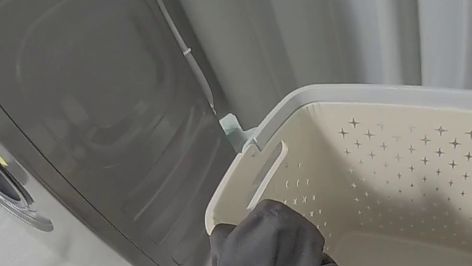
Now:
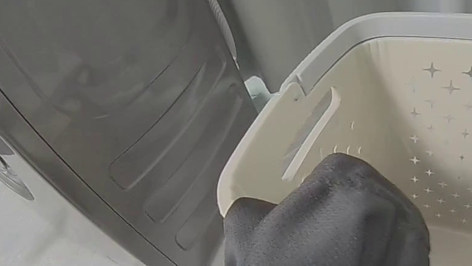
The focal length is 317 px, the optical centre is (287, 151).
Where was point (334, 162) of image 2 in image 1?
[264, 204]
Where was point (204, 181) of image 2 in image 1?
[192, 209]
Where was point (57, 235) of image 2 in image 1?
[62, 261]
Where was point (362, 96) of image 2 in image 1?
[306, 143]
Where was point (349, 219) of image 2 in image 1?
[273, 233]
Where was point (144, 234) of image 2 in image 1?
[147, 253]
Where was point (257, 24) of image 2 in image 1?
[229, 71]
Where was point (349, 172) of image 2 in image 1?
[274, 209]
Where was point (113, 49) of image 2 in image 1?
[118, 112]
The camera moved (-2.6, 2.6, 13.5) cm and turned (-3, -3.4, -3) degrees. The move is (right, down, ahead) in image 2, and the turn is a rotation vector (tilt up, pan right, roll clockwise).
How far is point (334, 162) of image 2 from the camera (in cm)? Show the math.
Match in image 1: (264, 204)
Lens distortion: small
With the camera's turn undone = (264, 204) rotated by (3, 3.4, 3) degrees = (281, 186)
Disparity in x = 281 − 334 = -53 px
Pixels from centre = 281 − 287 = -6 px
Depth = (focal length × move right − pixels from centre × move ahead) / disparity = (317 × (-2.6) − (-6) × 13.5) / (-53) = (-824.2 − (-81)) / (-53) = -743.2 / (-53) = 14.0 cm
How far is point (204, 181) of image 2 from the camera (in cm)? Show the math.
Match in image 1: (192, 209)
Lens distortion: small
With the camera's turn undone = (192, 209) rotated by (3, 3.4, 3) degrees = (210, 187)
Disparity in x = 210 − 204 = 6 px, too small to triangulate
Depth ≈ 54.5 cm
